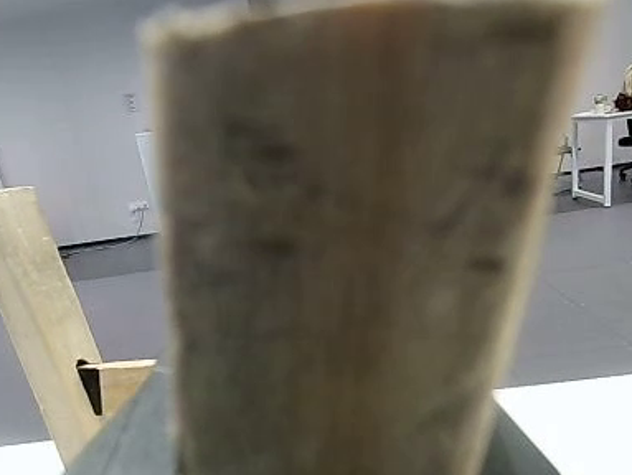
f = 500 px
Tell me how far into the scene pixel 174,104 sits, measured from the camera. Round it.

About 5cm.

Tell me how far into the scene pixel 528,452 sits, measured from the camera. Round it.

About 7cm.

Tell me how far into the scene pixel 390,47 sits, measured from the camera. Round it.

About 5cm.

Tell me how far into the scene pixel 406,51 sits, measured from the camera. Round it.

About 5cm.

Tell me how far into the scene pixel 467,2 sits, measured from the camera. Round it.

About 5cm.

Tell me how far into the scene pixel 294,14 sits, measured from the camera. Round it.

About 5cm.

